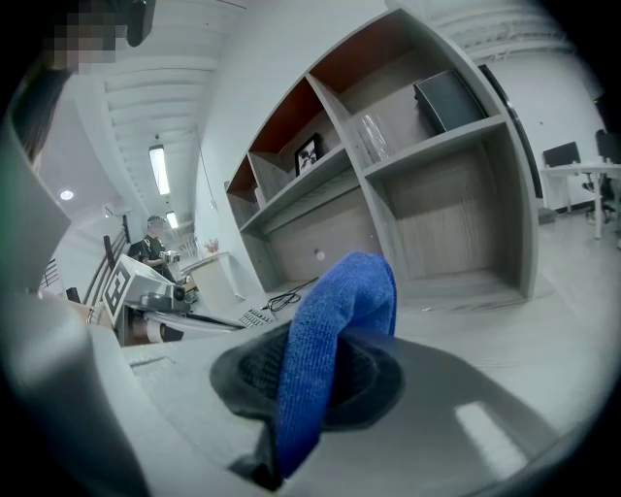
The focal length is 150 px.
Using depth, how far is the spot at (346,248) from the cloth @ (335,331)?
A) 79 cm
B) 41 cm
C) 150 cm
B
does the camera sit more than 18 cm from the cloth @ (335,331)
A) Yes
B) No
B
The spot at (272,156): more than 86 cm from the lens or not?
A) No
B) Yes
A
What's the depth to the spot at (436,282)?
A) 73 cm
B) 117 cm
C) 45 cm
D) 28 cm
D
